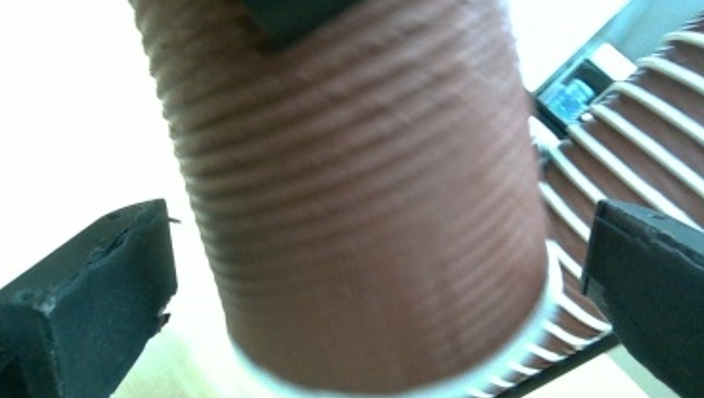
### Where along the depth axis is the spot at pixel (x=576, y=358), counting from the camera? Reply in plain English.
About 20 cm.

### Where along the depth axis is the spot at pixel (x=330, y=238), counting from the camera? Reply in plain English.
About 7 cm.

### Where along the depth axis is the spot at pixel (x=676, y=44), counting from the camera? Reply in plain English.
About 18 cm.

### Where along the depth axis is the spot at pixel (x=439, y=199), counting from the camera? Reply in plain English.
About 6 cm.

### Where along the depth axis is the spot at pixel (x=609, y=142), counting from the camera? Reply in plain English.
About 18 cm.

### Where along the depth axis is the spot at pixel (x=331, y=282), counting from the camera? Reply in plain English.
About 7 cm.

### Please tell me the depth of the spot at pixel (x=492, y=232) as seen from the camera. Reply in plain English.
Maybe 7 cm.

